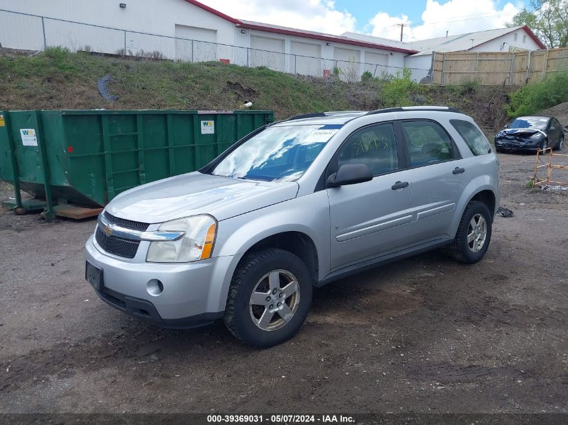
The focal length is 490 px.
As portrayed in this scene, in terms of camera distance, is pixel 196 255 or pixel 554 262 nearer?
pixel 196 255

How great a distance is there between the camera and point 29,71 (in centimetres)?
1644

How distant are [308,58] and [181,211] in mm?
28767

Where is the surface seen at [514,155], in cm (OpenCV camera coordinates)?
(938, -232, 1994)

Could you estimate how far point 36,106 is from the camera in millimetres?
15008

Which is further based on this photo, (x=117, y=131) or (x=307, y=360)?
(x=117, y=131)

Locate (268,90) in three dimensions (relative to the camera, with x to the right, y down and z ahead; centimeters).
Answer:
(-73, -576, 2306)

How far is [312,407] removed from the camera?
10.4ft

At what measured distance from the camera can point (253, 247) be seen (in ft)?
12.5

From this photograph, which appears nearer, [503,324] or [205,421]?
[205,421]

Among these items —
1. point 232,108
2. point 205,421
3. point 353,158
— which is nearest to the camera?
point 205,421

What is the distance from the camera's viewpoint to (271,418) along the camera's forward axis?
3.05 m

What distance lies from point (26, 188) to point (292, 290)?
24.5 feet

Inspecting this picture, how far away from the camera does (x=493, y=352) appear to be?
12.7ft

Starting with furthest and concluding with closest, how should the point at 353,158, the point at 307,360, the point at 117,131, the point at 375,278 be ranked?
the point at 117,131 → the point at 375,278 → the point at 353,158 → the point at 307,360

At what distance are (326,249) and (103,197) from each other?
19.6 ft

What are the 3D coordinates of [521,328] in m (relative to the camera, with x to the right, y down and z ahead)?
(2.08, 1.02, 4.30)

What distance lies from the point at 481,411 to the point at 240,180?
2641mm

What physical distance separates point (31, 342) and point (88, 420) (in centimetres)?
144

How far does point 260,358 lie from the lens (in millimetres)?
3771

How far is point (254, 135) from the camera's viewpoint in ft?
17.8

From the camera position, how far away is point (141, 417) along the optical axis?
3082 mm

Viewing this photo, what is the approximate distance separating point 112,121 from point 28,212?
7.82 feet
